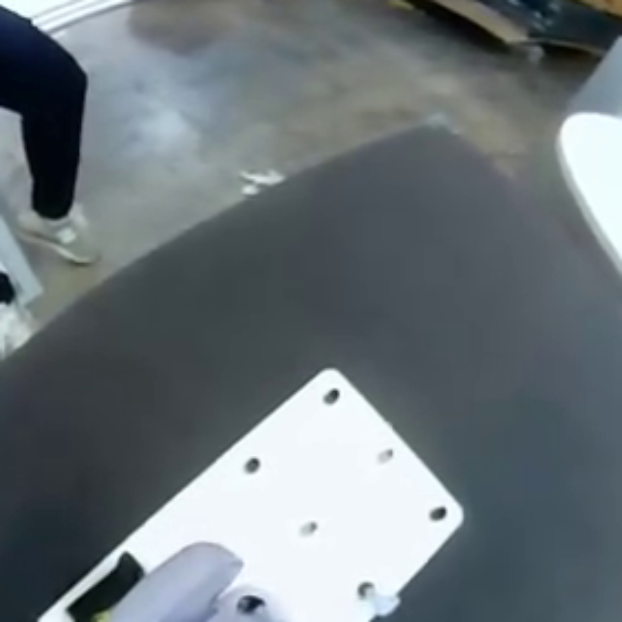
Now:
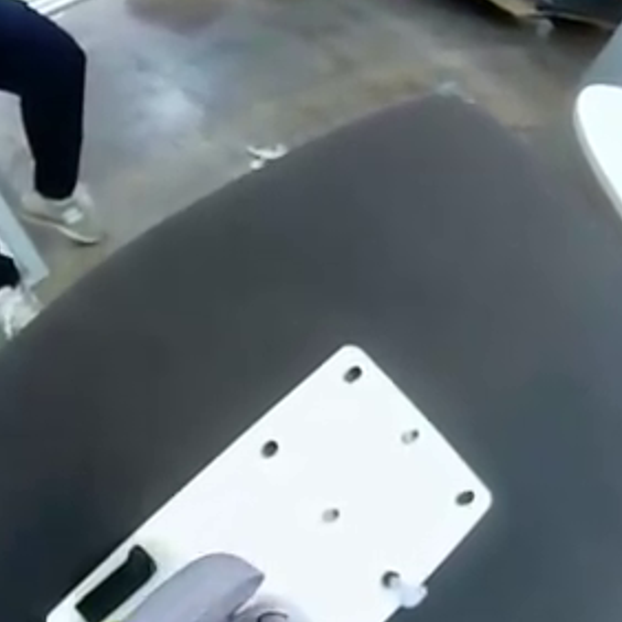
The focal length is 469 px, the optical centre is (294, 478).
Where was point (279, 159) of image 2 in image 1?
[271, 186]
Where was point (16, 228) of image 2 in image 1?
[12, 245]
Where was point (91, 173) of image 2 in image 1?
[87, 193]
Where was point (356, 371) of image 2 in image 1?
[334, 394]
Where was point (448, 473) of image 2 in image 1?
[422, 490]
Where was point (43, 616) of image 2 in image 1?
[34, 619]
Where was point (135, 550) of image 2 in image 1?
[124, 557]
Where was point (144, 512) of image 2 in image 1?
[133, 523]
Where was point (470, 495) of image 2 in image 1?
[443, 511]
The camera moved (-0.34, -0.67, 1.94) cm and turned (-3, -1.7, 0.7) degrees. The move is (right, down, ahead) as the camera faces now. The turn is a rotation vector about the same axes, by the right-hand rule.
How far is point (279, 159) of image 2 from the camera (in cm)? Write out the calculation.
Match in image 1: (271, 186)
Lens distortion: too large to triangulate
Depth by eye ≈ 35.2 cm
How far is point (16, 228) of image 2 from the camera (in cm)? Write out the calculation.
Match in image 1: (12, 245)
Lens distortion: too large to triangulate
Depth by eye ≈ 80.9 cm
